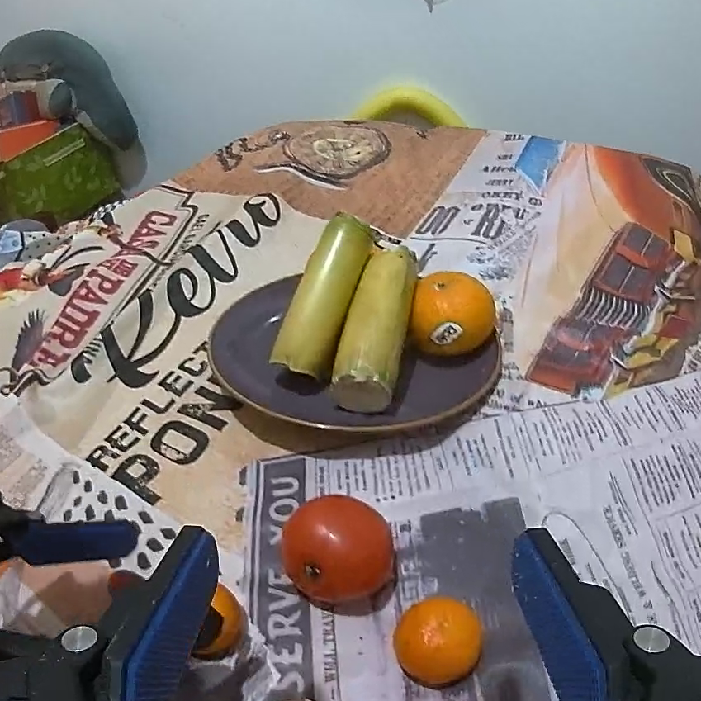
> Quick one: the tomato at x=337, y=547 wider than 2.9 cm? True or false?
True.
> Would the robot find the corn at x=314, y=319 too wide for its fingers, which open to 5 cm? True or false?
False.
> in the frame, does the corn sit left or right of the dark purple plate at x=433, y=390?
Left.
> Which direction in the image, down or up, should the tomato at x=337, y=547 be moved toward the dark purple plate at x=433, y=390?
Up.
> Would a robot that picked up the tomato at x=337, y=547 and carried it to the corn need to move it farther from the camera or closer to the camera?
Farther.
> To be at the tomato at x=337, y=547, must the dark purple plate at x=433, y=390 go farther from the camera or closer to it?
Closer.
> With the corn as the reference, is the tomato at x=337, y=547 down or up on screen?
Down.
